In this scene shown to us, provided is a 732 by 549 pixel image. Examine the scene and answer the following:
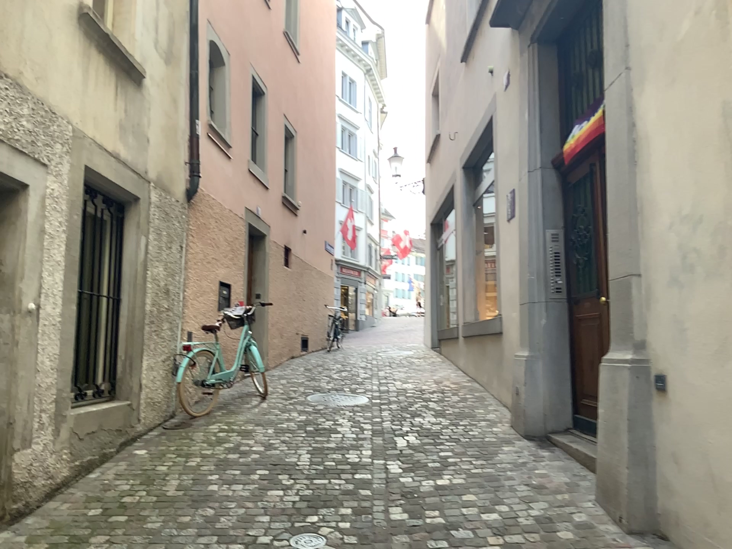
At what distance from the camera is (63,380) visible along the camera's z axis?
388 cm

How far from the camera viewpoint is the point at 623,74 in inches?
139

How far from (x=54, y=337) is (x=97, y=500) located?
102cm

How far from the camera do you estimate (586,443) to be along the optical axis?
4.53 m

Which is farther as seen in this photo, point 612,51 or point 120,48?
point 120,48

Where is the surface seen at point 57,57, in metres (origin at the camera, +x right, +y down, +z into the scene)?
(-1.87, -1.35, 3.77)

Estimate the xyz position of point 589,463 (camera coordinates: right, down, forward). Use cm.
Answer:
(158, 130, 422)

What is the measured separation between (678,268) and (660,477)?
1085 mm

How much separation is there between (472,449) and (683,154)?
8.91ft

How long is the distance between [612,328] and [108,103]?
382 cm

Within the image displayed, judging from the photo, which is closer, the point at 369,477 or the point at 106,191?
the point at 369,477

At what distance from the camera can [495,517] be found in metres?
3.31

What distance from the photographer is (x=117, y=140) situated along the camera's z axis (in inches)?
185

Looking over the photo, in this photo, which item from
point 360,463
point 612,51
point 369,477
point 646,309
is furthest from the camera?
point 360,463

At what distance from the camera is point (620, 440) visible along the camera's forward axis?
3184mm

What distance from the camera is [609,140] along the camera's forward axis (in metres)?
3.64

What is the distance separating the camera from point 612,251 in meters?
3.52

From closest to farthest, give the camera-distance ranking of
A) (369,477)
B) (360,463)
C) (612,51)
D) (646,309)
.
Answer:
(646,309)
(612,51)
(369,477)
(360,463)

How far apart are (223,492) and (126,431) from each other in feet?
4.84

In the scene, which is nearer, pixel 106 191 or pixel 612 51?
pixel 612 51

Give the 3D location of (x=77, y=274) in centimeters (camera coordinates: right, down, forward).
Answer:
(-193, 0, 416)

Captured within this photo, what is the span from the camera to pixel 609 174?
366 cm

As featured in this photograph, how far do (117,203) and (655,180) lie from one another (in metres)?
3.83
